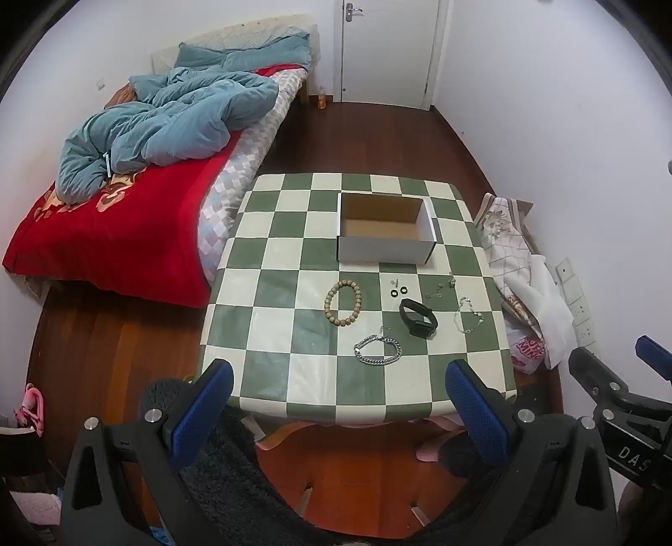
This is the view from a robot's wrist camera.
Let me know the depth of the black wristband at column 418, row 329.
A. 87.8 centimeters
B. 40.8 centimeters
B
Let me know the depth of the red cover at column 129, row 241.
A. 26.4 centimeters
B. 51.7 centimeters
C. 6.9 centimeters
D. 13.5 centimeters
B
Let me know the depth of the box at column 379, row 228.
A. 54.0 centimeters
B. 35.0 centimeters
A
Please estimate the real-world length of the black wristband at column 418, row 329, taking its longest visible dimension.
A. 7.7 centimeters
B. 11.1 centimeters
A
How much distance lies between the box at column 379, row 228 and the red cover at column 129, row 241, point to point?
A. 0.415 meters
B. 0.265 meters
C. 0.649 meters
C
